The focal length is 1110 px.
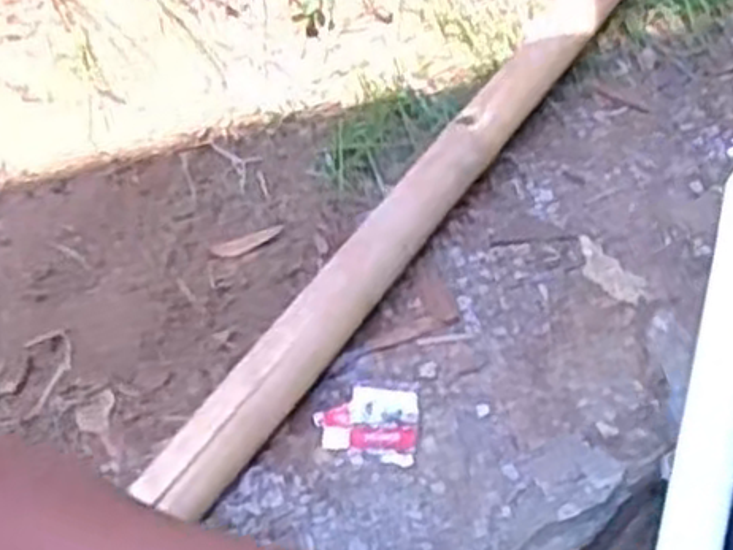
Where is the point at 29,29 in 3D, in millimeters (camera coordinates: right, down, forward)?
(-315, -231, 1053)

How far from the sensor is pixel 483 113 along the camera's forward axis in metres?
1.070

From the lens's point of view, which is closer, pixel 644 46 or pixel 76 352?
pixel 76 352

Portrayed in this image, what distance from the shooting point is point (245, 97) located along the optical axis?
1131 mm

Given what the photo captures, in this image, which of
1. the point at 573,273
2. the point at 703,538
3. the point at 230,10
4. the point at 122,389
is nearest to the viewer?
the point at 703,538

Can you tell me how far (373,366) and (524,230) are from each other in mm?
223

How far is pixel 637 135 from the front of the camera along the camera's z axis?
117.8 centimetres

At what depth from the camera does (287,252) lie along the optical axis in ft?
3.414

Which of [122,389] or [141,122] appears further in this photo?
[141,122]

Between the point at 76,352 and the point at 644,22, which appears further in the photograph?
the point at 644,22

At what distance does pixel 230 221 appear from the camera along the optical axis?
1.051m

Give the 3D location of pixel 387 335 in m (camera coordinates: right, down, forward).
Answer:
(0.019, 0.052, 0.980)

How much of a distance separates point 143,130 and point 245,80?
0.123m

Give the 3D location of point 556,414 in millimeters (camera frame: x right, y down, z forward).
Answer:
(156, 114, 915)

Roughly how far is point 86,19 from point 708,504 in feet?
2.856

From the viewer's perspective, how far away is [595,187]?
112.2 cm

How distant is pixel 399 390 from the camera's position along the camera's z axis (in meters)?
0.940

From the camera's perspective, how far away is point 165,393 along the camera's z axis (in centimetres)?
92.4

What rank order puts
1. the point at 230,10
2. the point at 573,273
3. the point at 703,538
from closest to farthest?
the point at 703,538
the point at 573,273
the point at 230,10

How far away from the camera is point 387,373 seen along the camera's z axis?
0.950m

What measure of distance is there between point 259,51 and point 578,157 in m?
0.354

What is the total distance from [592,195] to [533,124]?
0.408 feet

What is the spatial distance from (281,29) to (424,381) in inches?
17.40
